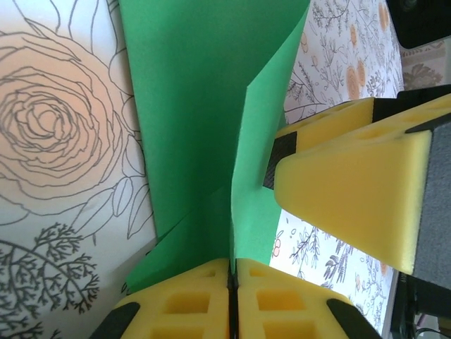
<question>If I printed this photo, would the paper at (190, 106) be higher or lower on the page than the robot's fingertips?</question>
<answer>higher</answer>
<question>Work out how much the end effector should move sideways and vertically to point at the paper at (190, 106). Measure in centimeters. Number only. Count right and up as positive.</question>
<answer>[-1.4, 5.1]</answer>
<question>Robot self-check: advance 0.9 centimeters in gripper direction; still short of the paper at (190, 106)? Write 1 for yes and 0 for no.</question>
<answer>1</answer>
